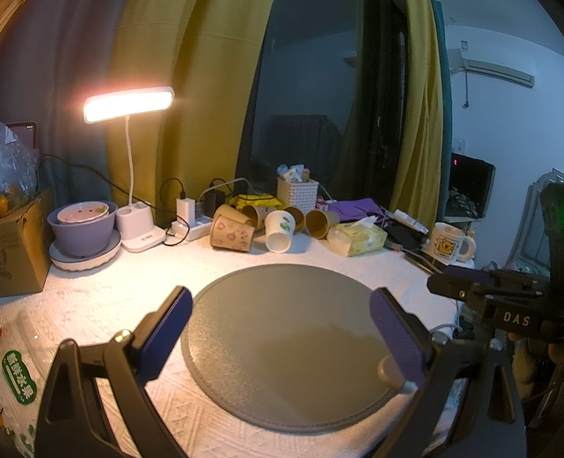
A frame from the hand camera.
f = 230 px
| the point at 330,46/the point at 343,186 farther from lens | the point at 343,186 |
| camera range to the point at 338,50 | 33 in |
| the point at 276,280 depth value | 15 in |
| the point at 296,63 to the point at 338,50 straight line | 15 in |
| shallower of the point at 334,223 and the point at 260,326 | the point at 260,326 |
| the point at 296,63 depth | 27 in |
